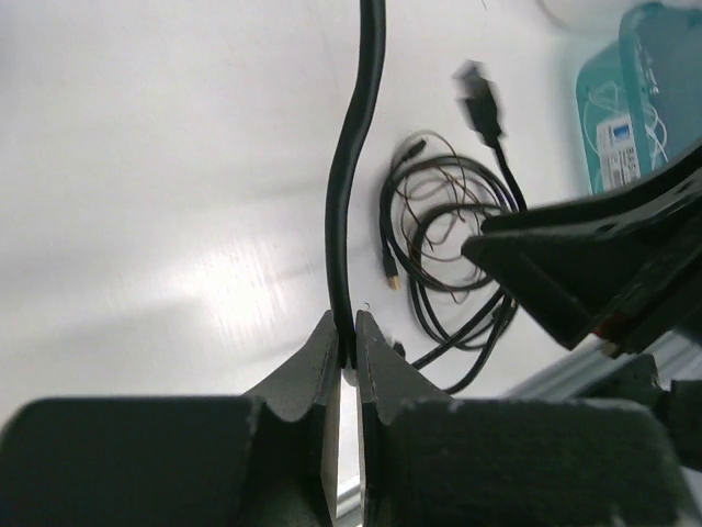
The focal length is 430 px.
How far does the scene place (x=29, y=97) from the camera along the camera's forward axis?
0.932ft

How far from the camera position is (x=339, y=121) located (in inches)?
15.02

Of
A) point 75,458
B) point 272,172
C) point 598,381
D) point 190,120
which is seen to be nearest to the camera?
point 75,458

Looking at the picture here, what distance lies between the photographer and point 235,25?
346 millimetres

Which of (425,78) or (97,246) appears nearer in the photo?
(97,246)

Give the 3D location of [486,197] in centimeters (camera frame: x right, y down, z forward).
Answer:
(15.6, -8.4, 45.3)

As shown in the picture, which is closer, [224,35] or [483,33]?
[224,35]

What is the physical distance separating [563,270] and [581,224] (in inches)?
1.22

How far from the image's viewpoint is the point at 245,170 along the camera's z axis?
0.34 metres

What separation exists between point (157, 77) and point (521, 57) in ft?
1.33

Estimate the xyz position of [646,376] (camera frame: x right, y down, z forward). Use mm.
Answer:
(393, 128, 533)

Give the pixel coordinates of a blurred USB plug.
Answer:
(477, 93)

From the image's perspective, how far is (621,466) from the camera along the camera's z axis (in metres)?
0.03

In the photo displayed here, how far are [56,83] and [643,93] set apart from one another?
1.800 feet

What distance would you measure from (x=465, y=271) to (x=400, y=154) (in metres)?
0.14

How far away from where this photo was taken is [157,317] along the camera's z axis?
31.0 cm

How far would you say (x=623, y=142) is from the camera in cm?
47.6

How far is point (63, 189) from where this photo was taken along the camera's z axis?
28.9 cm
